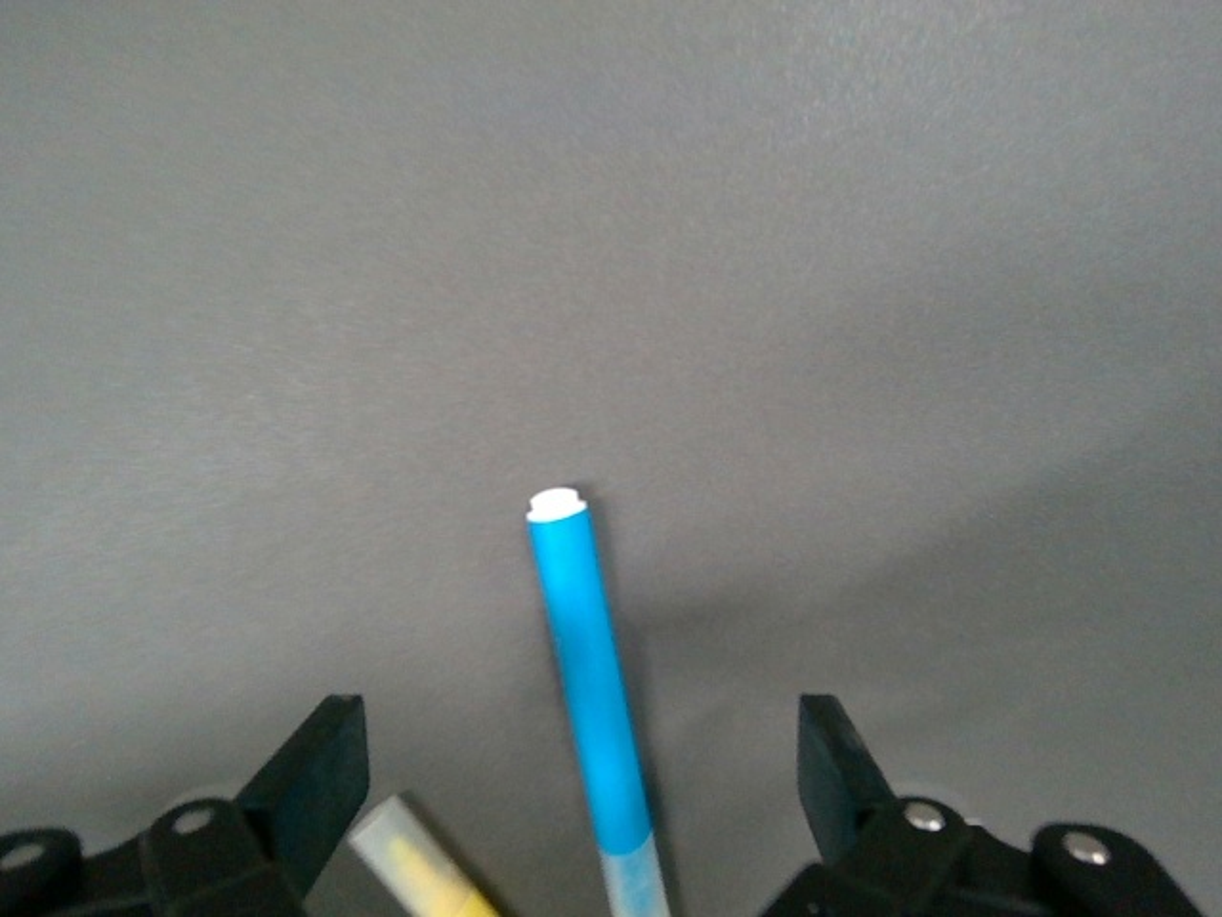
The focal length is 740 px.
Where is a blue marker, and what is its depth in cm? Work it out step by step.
Location: (558, 520)
Edges: (570, 710), (624, 699)
Size in pixels = √((624 − 570)² + (710 − 699)²) = 55 px
Physical size ≈ 1.5 cm
Depth = focal length × physical size ÷ size in pixels = 740 × 1.5 ÷ 55 = 20.2 cm
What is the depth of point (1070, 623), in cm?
19.6
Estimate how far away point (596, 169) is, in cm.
18.8
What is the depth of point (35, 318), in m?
0.200
